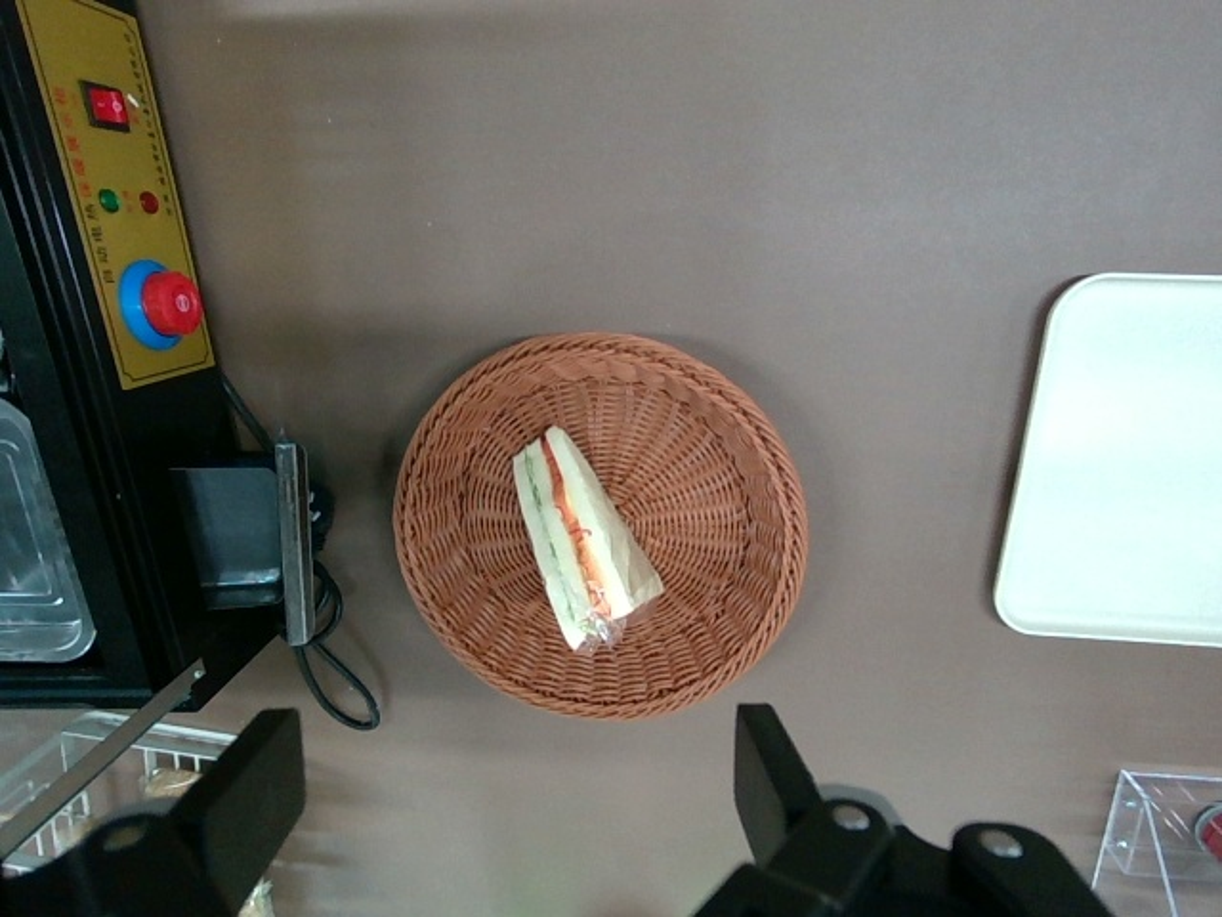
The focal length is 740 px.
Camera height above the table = 534 mm
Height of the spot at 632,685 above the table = 41 mm
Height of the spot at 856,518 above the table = 0 mm
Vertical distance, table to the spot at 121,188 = 65 mm
